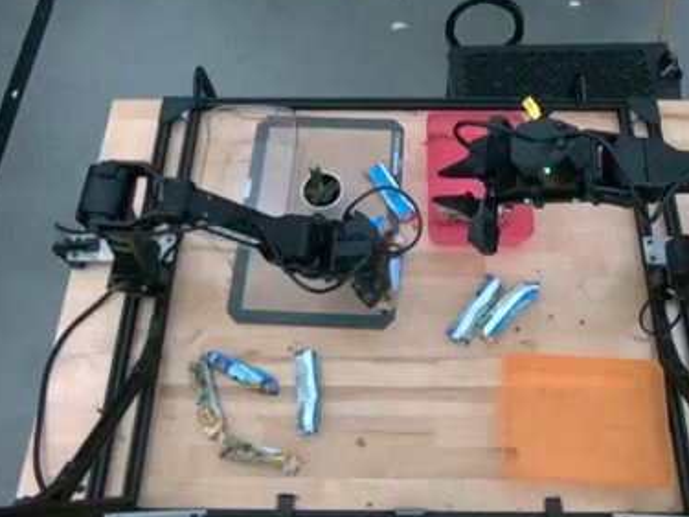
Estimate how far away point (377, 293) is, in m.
0.949
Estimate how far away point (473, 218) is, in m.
0.711
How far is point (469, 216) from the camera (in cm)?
71.5
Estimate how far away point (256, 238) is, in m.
0.765
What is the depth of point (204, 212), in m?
0.715
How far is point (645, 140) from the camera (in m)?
0.660
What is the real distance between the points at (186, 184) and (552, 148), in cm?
42.8
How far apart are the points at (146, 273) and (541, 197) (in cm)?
60.5
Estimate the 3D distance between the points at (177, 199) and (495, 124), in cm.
40.7
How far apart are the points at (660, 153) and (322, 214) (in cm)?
55.1
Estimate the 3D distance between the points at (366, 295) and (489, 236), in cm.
31.6
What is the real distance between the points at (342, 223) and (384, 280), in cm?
11.5
